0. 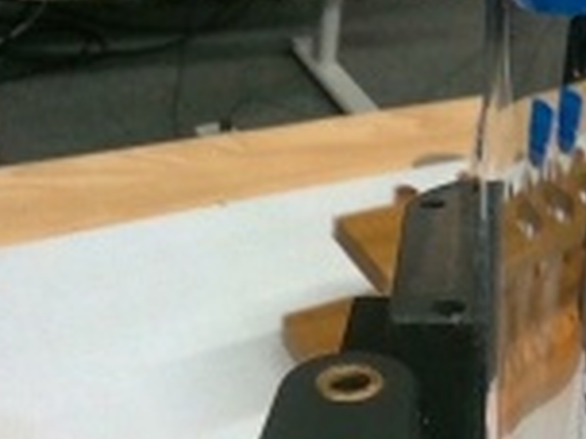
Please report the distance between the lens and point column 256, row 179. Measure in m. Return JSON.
{"result_m": 0.494}
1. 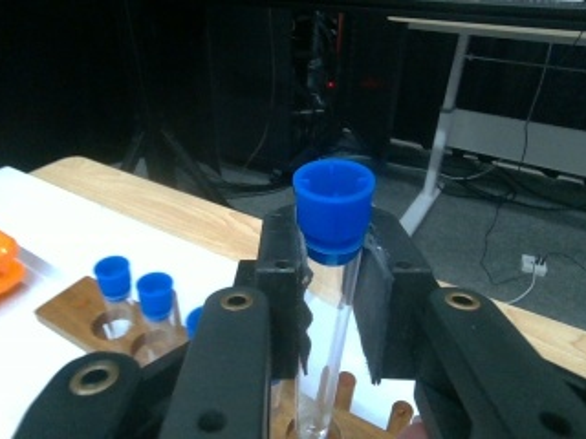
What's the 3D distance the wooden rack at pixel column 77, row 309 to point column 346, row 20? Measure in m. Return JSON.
{"result_m": 1.924}
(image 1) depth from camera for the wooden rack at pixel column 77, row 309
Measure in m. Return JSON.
{"result_m": 0.218}
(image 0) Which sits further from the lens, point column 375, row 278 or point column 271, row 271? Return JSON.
{"result": "point column 271, row 271"}
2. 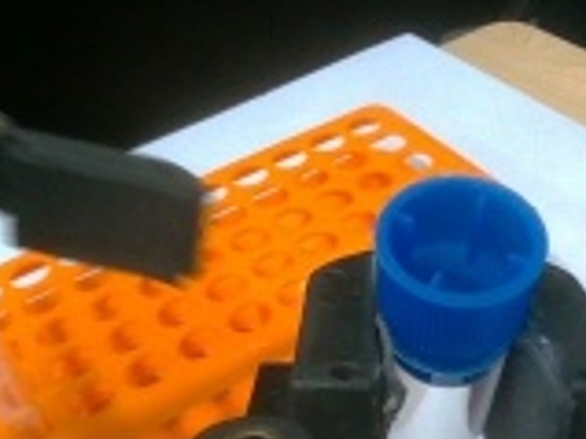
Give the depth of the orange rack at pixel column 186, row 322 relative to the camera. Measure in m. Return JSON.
{"result_m": 0.325}
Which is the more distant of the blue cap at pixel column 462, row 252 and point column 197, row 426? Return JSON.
{"result": "point column 197, row 426"}
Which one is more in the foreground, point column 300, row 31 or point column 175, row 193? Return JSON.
{"result": "point column 175, row 193"}
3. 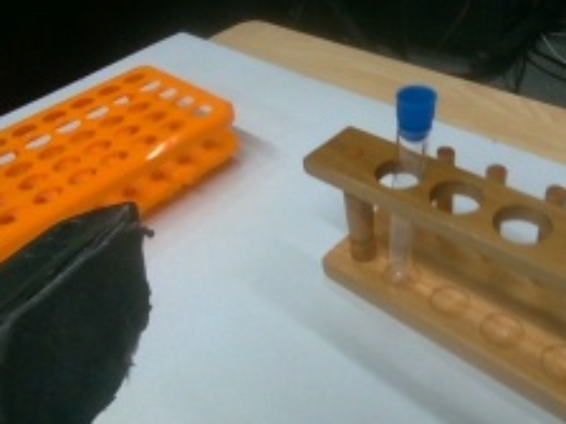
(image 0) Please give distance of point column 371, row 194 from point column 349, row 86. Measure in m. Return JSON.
{"result_m": 1.460}
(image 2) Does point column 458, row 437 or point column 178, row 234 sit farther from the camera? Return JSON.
{"result": "point column 178, row 234"}
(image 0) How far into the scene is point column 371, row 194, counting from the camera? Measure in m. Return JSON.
{"result_m": 0.450}
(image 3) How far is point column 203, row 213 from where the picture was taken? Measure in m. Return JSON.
{"result_m": 0.384}
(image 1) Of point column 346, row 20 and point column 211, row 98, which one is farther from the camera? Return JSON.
{"result": "point column 346, row 20"}
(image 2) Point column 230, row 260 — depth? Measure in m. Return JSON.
{"result_m": 0.351}
